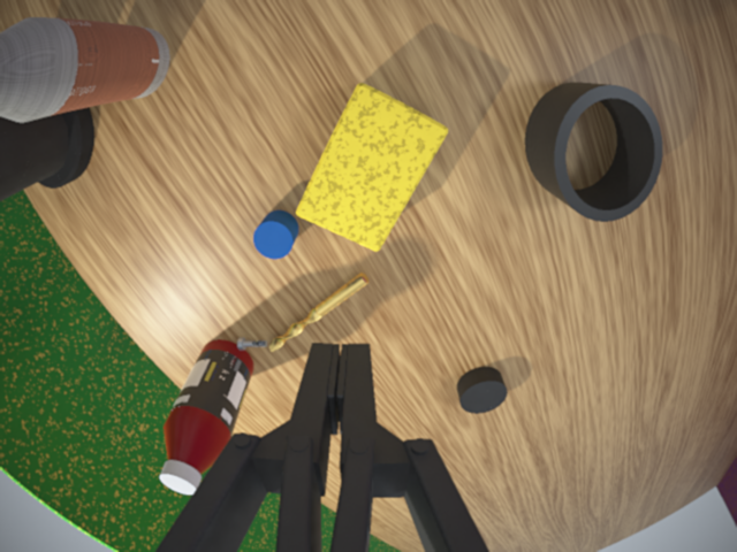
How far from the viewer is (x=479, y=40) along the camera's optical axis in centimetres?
19.9

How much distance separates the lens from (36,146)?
17.1 cm

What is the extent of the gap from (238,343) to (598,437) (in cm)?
49.2

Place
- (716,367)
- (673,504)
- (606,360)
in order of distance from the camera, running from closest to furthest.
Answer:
(606,360)
(716,367)
(673,504)

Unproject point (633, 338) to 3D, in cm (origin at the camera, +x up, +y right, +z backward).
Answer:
(-6.9, 29.4, -32.5)

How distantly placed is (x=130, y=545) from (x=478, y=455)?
509 millimetres

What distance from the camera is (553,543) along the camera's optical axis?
67.2 centimetres

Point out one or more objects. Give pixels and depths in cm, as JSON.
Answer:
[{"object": "sponge", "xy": [370, 167], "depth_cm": 20.7}, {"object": "cap", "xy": [481, 390], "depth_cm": 32.4}, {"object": "cylinder", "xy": [275, 235], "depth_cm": 24.5}, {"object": "bolt", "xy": [245, 344], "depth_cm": 31.4}, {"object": "bottle", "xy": [205, 413], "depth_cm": 24.9}]

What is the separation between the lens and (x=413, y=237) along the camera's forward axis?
0.27 m

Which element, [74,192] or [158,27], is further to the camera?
[74,192]

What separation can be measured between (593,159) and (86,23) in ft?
1.14

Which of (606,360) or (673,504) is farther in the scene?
(673,504)

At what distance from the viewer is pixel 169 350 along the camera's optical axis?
33.2 cm

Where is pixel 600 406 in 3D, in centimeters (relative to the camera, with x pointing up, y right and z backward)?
(-16.7, 29.7, -38.0)

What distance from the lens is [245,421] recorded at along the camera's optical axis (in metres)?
0.38

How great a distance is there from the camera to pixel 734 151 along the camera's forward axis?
0.21m

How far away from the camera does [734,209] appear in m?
0.24

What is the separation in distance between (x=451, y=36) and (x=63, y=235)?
1.239ft
